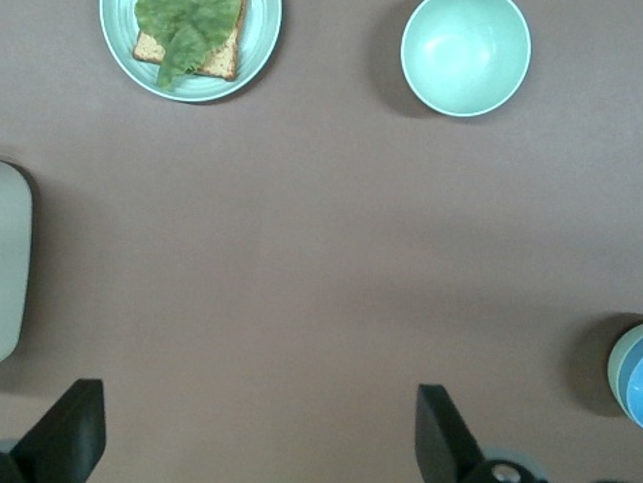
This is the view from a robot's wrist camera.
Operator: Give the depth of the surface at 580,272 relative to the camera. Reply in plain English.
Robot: That's 656 millimetres.
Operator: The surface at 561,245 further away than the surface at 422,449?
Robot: Yes.
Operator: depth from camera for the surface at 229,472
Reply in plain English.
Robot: It's roughly 692 millimetres from the lens.
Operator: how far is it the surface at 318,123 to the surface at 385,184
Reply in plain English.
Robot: approx 106 millimetres
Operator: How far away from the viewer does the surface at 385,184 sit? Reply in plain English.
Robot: Somewhere near 626 millimetres.
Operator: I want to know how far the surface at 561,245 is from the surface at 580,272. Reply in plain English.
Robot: Around 42 millimetres, point to point.
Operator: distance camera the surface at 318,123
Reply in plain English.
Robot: It's roughly 610 millimetres from the lens.
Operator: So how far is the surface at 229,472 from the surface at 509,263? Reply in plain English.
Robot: I get 441 millimetres.
